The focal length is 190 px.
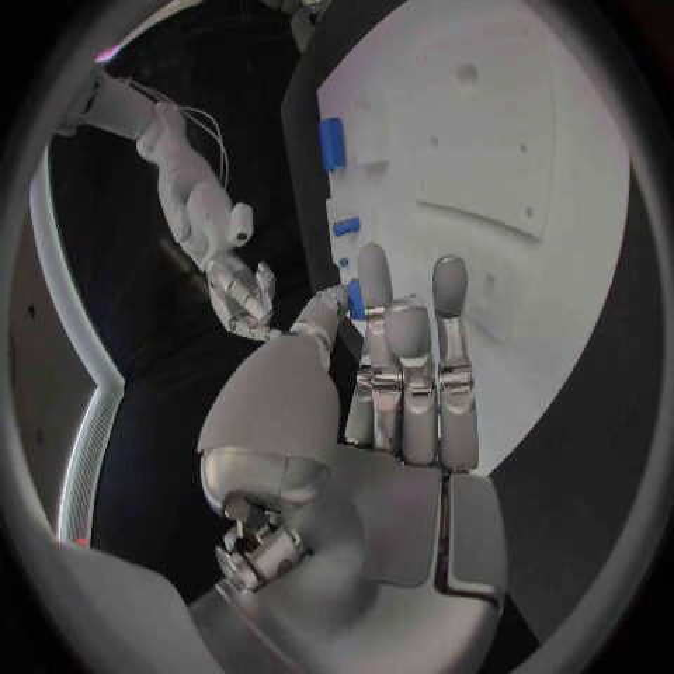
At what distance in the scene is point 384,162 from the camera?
159 millimetres

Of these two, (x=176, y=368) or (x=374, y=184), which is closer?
(x=374, y=184)

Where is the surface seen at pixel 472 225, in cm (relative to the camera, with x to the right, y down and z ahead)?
(9.4, -6.3, 10.9)

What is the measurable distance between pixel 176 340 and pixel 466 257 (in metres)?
1.796

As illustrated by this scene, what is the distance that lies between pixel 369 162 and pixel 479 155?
10.9 cm

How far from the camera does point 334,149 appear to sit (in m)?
0.210

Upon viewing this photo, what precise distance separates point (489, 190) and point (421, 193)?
6.1 centimetres

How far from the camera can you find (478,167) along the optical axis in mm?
85

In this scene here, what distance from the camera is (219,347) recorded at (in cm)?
117.1

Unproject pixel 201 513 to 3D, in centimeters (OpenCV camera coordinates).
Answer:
(-53.6, 54.7, 49.8)

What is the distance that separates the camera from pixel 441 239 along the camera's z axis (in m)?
0.139

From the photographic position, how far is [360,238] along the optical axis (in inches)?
9.97

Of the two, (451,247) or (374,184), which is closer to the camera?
(451,247)

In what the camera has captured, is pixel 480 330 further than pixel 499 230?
Yes

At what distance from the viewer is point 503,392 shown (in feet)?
0.410

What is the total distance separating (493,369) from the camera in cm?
13.0

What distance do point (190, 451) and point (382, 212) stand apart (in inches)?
41.73

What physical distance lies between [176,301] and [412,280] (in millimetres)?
1487

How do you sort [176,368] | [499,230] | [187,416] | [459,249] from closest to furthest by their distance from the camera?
[499,230]
[459,249]
[187,416]
[176,368]

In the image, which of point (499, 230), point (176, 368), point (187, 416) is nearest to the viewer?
point (499, 230)

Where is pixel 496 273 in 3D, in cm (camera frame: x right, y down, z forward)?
(10.6, -3.4, 10.2)

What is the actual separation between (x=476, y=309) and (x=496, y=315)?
17 millimetres

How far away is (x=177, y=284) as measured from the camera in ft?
3.182
